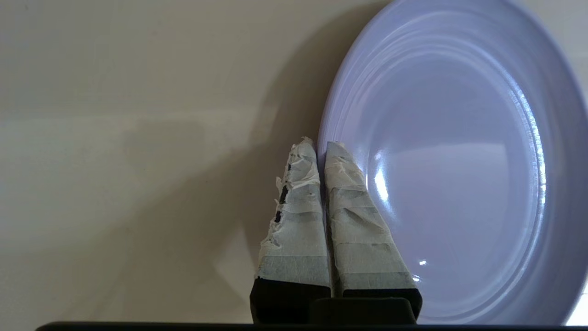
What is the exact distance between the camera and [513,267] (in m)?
0.192

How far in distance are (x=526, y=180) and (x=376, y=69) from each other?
0.441 ft

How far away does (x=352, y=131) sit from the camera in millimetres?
163

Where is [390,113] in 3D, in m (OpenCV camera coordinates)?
(0.056, -0.033, 0.175)

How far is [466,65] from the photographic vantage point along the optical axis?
18.7 cm

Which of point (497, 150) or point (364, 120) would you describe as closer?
point (364, 120)

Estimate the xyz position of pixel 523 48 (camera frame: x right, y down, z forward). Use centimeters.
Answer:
(14.3, -7.5, 18.4)

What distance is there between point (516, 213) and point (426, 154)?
8.1cm

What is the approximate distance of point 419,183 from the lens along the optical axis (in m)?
0.182

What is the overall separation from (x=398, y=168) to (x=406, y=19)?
0.082m

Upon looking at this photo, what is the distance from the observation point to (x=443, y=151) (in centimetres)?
18.7

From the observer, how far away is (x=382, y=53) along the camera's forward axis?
16.4 cm

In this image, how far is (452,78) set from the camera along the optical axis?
0.186 metres

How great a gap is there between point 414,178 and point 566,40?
177mm

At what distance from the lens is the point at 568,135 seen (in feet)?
0.626

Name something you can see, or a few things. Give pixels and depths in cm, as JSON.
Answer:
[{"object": "plate", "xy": [459, 161], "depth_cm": 19.1}]
